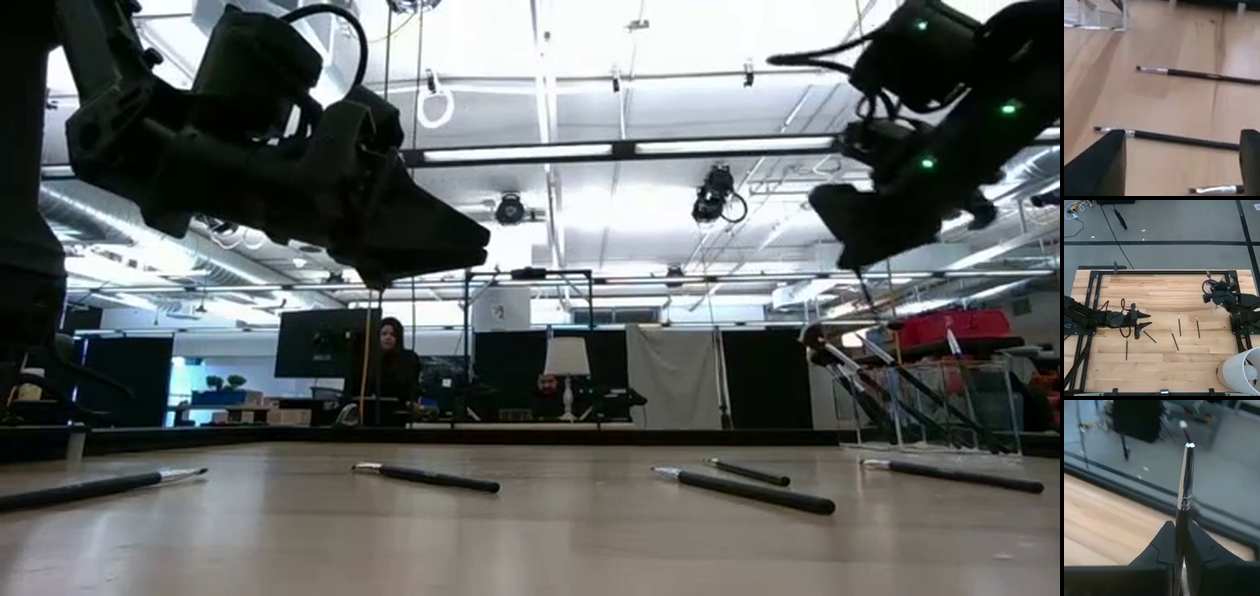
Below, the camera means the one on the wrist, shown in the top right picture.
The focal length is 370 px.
Q1. which one closer to camera, the loose brush located at (1166, 140) or the point at (1111, 10)?
A1. the loose brush located at (1166, 140)

Q2. Not the pixel distance, the real one: how far is the loose brush located at (1166, 140) from the point at (1228, 46)?
A2. 203 millimeters

Q3. Along the viewing direction, how far away is the point at (1064, 148)?
A3. 312 millimeters

Q4. Measure the straight-line distance from the point at (1152, 97) to the point at (1090, 60).
A4. 98 millimeters

Q5. What's the 3D distance the point at (1160, 65) to the point at (1111, 10)?
A5. 110 millimeters

Q6. distance from the point at (1064, 148) to the point at (1075, 97)?
A6. 74 millimeters

